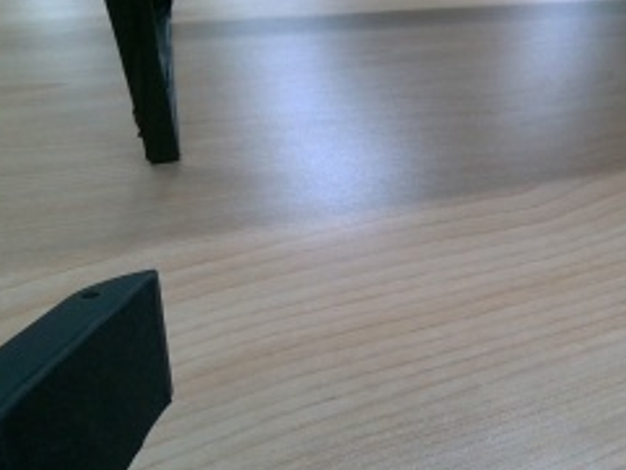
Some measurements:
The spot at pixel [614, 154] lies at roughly 257 mm from the camera.
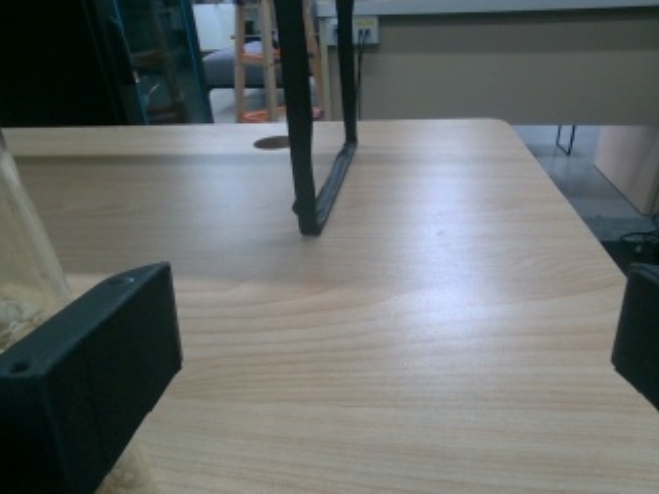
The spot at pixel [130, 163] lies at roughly 479 mm from the camera.
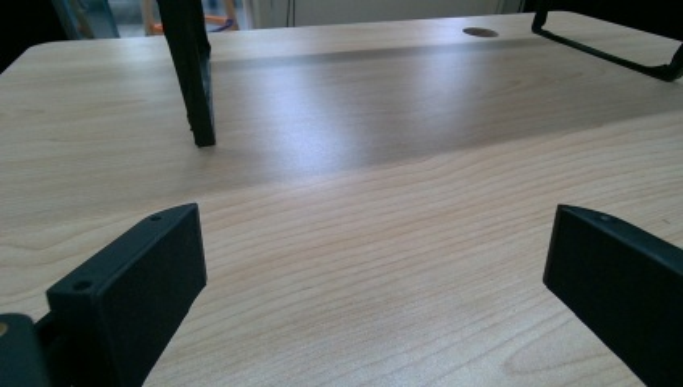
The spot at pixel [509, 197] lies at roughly 216 mm from the camera.
